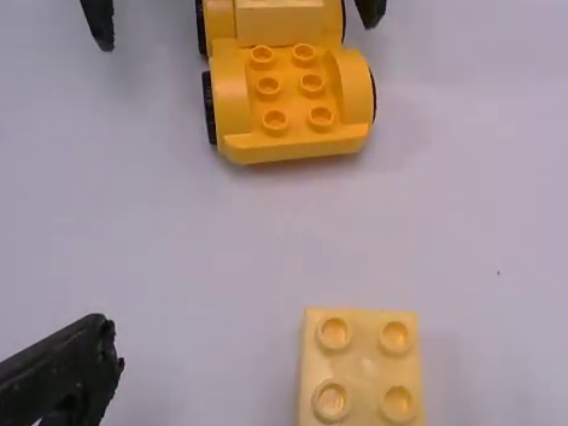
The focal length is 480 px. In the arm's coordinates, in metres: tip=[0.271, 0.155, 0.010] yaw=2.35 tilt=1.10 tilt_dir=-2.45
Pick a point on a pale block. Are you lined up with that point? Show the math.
Pale block: pixel (279, 15)
Spot straight below the gripper: (325, 378)
Error right in the picture ≈ -0.022 m
Error up in the picture ≈ 0.120 m
Picture right, in the arm's axes = (cos(yaw), sin(yaw)) = (cos(2.35), sin(2.35)) = (-0.703, 0.711)
Picture up, in the arm's axes = (-sin(yaw), cos(yaw)) = (-0.711, -0.703)
Move = error right × picture right + error up × picture up = -0.022 × (-0.703, 0.711) + 0.120 × (-0.711, -0.703) = (-0.070, -0.100) m
New position = tip + move = (0.271, 0.155) + (-0.070, -0.100) = (0.201, 0.055) m
Distance to move = √((-0.070)² + (-0.100)²) = 0.122 m
Lined up (within 0.02 m)? 0.122 ≥ 0.02, so no
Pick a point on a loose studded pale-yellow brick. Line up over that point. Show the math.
Loose studded pale-yellow brick: pixel (364, 384)
Spot straight below the gripper: (325, 378)
Error right in the picture ≈ 0.011 m
Error up in the picture ≈ -0.001 m
Picture right, in the arm's axes = (cos(yaw), sin(yaw)) = (cos(2.35), sin(2.35)) = (-0.703, 0.711)
Picture up, in the arm's axes = (-sin(yaw), cos(yaw)) = (-0.711, -0.703)
Move = error right × picture right + error up × picture up = 0.011 × (-0.703, 0.711) + (-0.001) × (-0.711, -0.703) = (-0.007, 0.009) m
New position = tip + move = (0.271, 0.155) + (-0.007, 0.009) = (0.264, 0.164) m
Distance to move = √((-0.007)² + 0.009²) = 0.011 m
Already lined up (within 0.02 m)? 0.011 < 0.02, so yes
